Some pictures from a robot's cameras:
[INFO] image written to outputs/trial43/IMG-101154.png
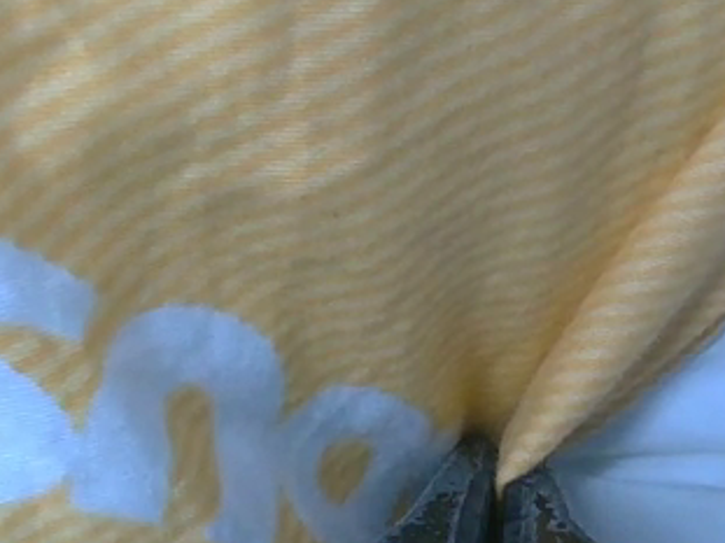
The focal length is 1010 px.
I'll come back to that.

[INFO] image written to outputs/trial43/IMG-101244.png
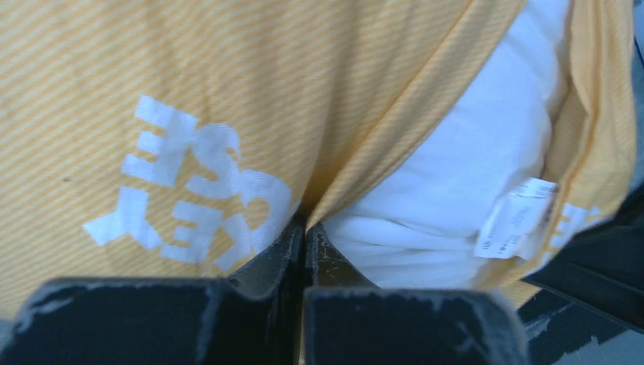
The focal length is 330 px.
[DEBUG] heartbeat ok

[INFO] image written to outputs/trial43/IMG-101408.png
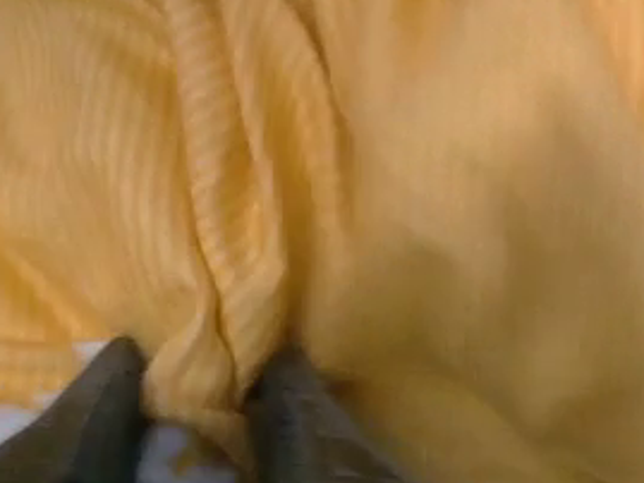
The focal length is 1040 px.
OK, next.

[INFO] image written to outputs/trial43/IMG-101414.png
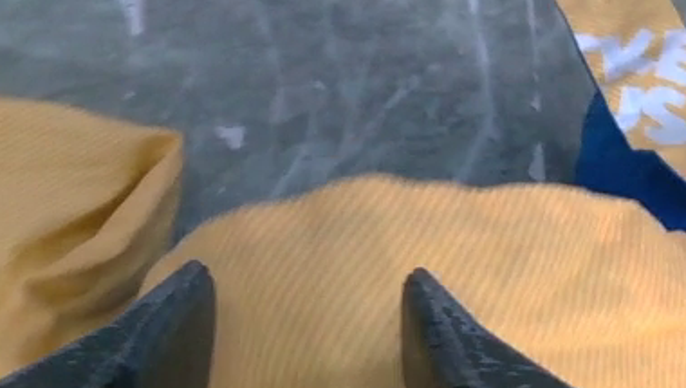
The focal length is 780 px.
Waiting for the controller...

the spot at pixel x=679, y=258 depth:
22.2cm
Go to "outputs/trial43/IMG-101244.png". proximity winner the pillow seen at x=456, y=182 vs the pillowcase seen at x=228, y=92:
the pillowcase
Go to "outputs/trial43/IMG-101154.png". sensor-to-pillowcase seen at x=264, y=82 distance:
10.1cm
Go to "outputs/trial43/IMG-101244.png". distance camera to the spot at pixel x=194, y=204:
11.2cm
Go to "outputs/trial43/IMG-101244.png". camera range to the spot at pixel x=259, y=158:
11.0cm
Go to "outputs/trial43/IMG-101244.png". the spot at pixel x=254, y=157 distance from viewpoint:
11.0cm
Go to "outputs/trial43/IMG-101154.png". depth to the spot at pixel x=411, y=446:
12.9cm
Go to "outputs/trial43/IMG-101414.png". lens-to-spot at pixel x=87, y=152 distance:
30.3cm
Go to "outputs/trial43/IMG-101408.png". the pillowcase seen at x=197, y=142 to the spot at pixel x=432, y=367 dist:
4.8cm
